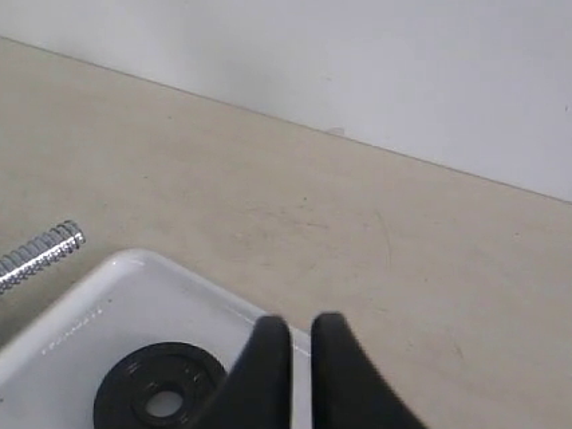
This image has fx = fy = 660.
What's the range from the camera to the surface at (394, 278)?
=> 564 mm
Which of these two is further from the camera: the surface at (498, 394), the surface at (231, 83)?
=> The surface at (231, 83)
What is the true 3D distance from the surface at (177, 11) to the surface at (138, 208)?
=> 226 mm
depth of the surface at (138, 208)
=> 618 mm
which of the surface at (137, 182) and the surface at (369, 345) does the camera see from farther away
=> The surface at (137, 182)
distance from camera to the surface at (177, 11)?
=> 698 mm
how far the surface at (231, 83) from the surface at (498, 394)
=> 429 mm
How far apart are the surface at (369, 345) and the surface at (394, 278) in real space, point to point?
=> 75 mm
